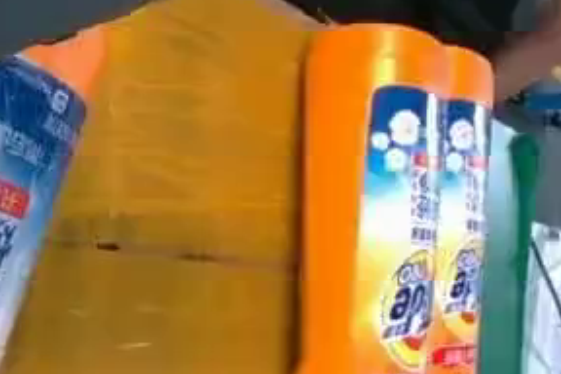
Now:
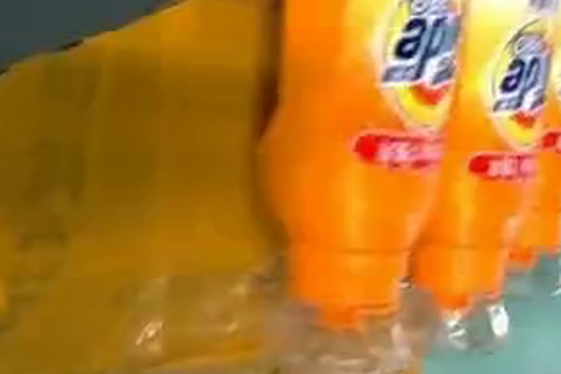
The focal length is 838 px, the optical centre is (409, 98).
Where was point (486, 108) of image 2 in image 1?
[378, 336]
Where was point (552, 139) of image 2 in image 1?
[440, 355]
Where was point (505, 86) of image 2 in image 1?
[393, 314]
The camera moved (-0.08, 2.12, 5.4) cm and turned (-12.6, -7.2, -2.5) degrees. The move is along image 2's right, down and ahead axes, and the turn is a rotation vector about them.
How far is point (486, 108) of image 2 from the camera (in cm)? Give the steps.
In image 1: (378, 336)
Lens distortion: small
Corrected for the turn = (378, 336) rotated by (12.6, 7.2, 2.5) degrees = (477, 147)
Parallax in y = 147 − 108 = 39 px
Pixels from centre = 147 − 98 = 49 px
Depth = (focal length × move down − pixels from centre × move ahead) ÷ parallax = (838 × 2.12 − 49 × 5.4) ÷ 39 = (1776.56 − 264.6) ÷ 39 = 1511.96 ÷ 39 = 38.8 cm
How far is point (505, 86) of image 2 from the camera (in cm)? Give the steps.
In image 1: (393, 314)
Lens distortion: small
Corrected for the turn = (393, 314) rotated by (12.6, 7.2, 2.5) degrees = (493, 127)
Parallax in y = 127 − 86 = 41 px
Pixels from centre = 127 − 98 = 29 px
Depth = (focal length × move down − pixels from centre × move ahead) ÷ parallax = (838 × 2.12 − 29 × 5.4) ÷ 41 = (1776.56 − 156.6) ÷ 41 = 1619.96 ÷ 41 = 39.5 cm
